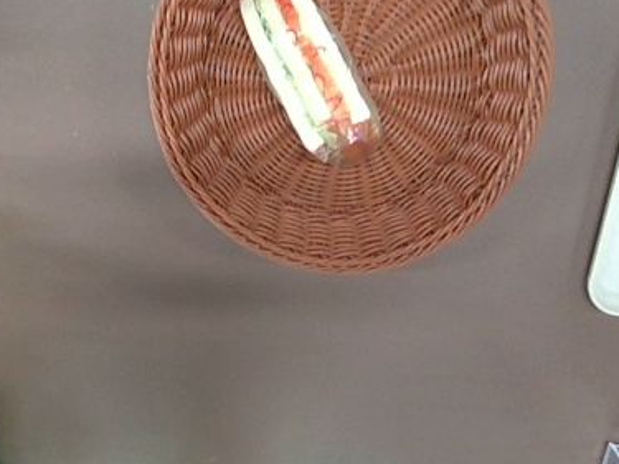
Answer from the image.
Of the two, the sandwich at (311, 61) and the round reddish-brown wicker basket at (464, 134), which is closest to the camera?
the sandwich
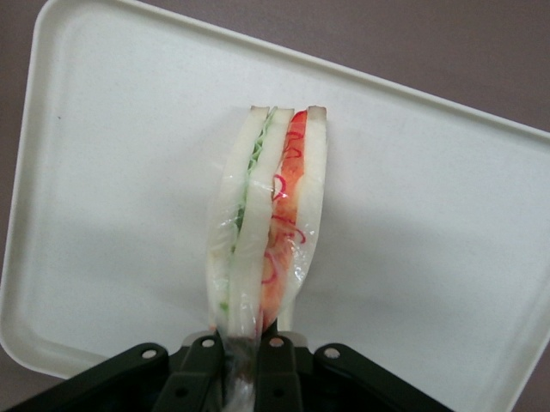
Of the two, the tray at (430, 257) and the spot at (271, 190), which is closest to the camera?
the spot at (271, 190)
